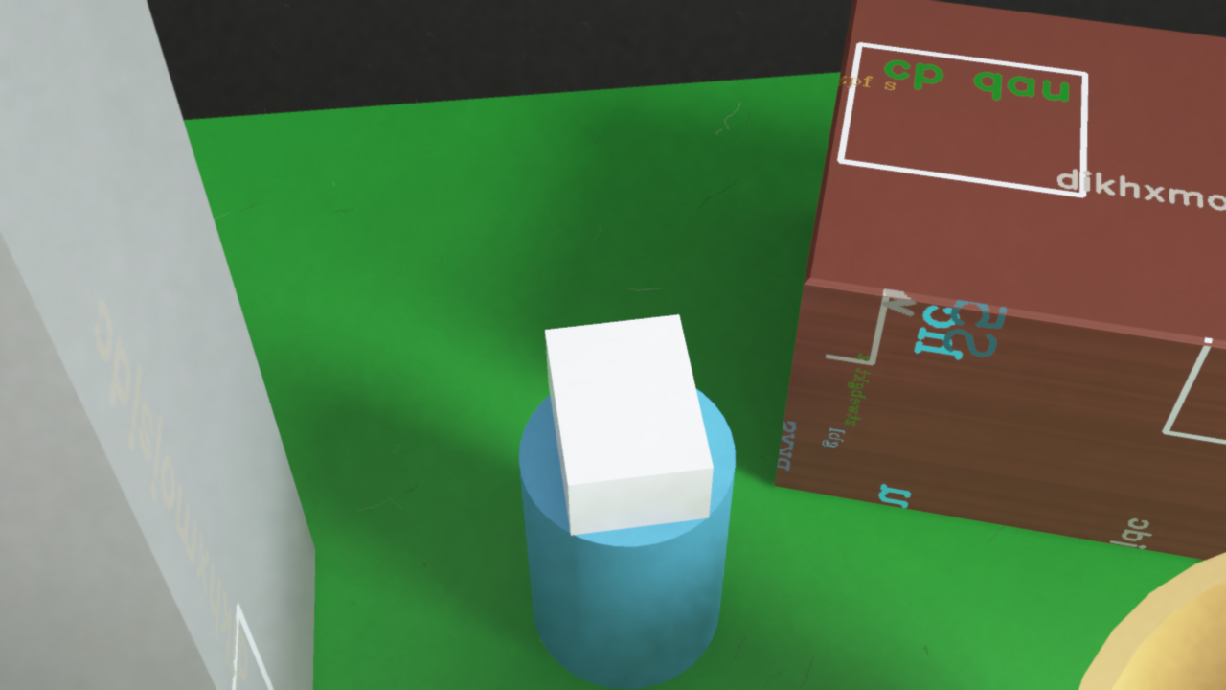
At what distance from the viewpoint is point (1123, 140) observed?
23.8 centimetres

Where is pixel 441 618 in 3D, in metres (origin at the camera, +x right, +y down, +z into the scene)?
(-0.028, 0.045, 0.248)

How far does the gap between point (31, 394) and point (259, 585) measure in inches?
3.17

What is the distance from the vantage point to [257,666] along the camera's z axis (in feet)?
0.638

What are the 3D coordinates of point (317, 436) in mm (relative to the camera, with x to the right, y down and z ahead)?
(-53, 17, 271)

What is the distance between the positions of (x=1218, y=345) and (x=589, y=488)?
3.64 inches

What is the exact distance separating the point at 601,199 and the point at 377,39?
0.852 feet

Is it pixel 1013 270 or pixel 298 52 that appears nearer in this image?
pixel 1013 270

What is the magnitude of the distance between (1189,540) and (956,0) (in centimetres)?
34.5

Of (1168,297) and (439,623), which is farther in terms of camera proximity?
(439,623)

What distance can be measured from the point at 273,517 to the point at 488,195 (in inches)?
4.35

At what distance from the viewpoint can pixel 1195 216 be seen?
0.228m

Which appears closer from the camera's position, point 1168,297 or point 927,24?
point 1168,297

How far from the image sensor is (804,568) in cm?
25.4

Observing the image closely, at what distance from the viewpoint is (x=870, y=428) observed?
0.245 metres

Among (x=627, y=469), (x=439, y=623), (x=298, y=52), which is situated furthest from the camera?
(x=298, y=52)

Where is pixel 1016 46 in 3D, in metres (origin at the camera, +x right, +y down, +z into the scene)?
(0.068, -0.050, 0.253)

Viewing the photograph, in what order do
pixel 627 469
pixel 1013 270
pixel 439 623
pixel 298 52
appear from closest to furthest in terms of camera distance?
pixel 627 469 → pixel 1013 270 → pixel 439 623 → pixel 298 52

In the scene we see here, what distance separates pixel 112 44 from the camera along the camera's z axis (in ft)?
0.486

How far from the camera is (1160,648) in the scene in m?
0.164

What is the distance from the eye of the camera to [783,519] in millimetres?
260

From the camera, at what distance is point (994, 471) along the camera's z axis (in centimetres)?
24.6
